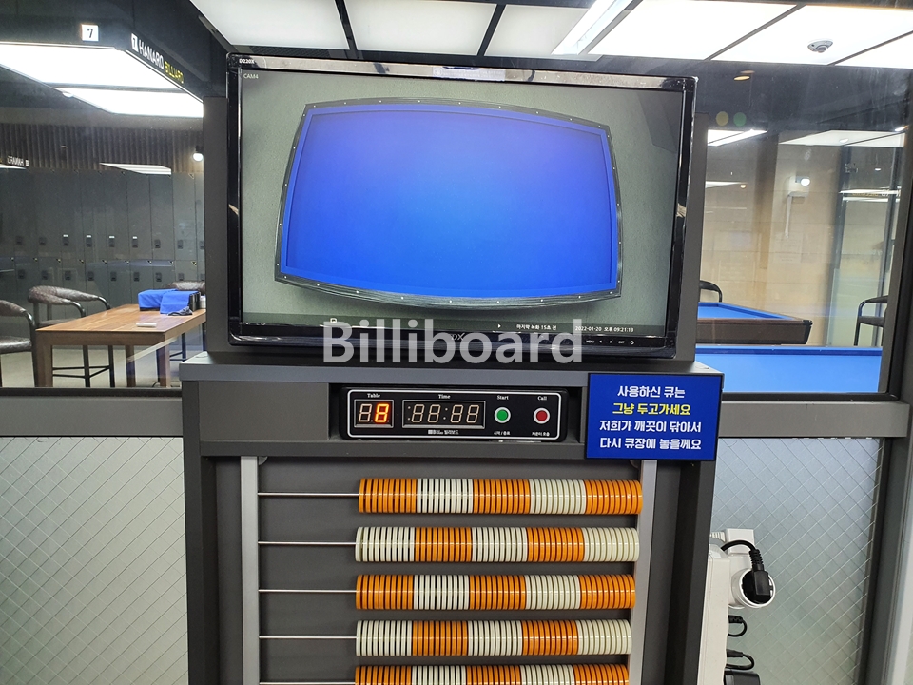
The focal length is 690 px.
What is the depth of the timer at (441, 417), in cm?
78.8
